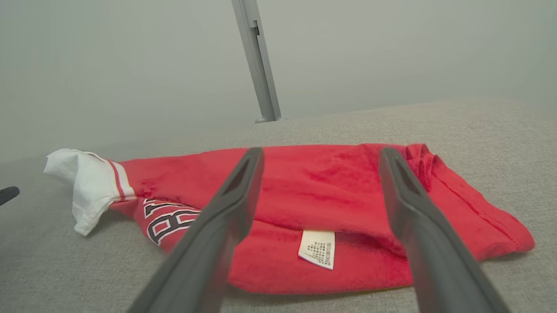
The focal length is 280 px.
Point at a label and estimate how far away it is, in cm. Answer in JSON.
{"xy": [317, 240], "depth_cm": 20.8}
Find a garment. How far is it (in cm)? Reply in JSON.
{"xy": [319, 188], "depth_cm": 24.8}
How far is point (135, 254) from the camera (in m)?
0.236
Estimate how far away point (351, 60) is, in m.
0.719
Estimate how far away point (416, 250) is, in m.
0.072
